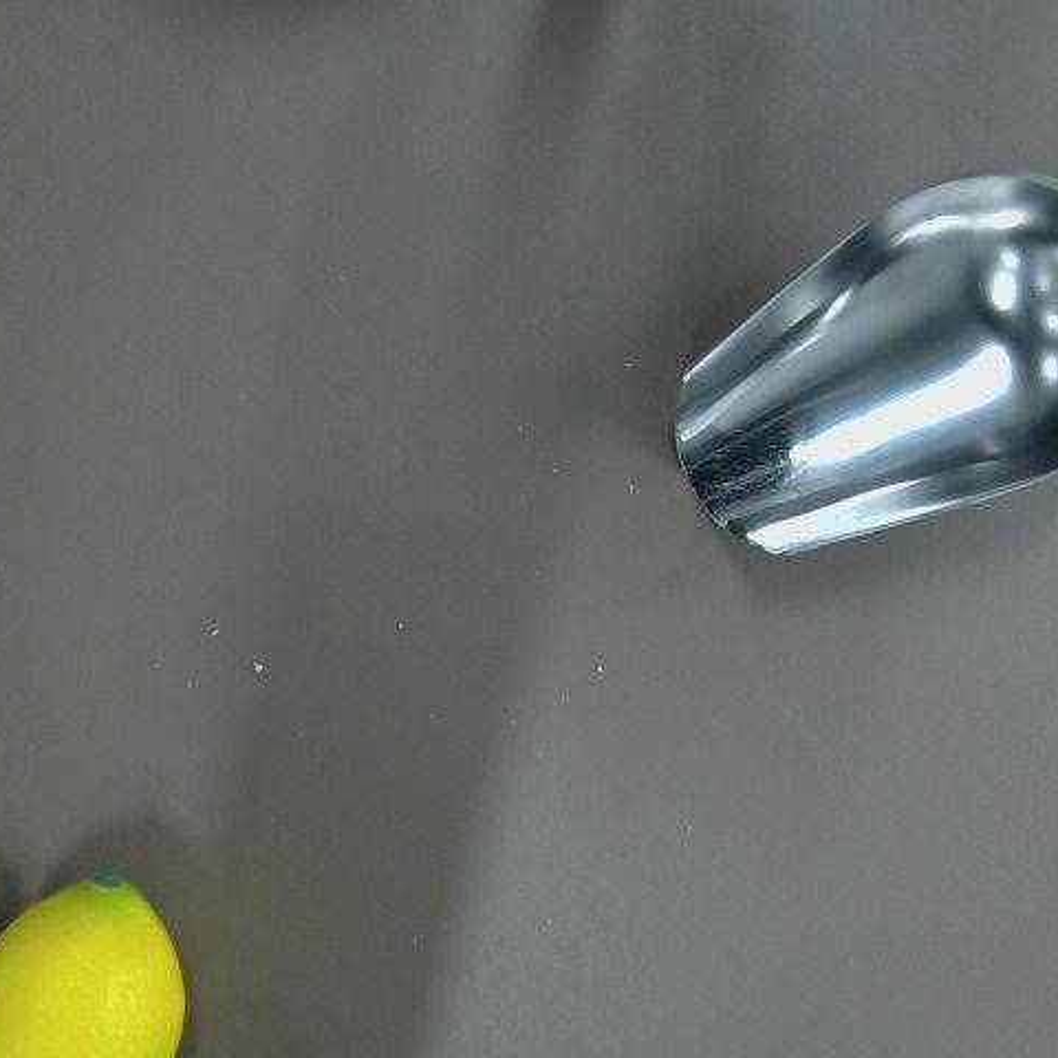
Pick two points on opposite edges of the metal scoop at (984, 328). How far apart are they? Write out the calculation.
Actual span ~ 10.0 cm
Endpoints: (942, 183), (1029, 482)
Span in the image = sqrt((1029 - 942)**2 + (482 - 183)**2) = 311 px
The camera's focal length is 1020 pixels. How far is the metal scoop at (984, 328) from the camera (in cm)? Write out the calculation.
Distance = focal length * actual span / span in the image = 1020 * 10.0 / 311 = 32.8 cm
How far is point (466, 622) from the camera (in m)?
0.353
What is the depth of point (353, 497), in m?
0.357
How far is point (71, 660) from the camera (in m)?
0.358
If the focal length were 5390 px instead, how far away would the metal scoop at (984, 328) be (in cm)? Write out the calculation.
Distance = focal length * actual span / span in the image = 5390 * 10.0 / 311 = 173.3 cm
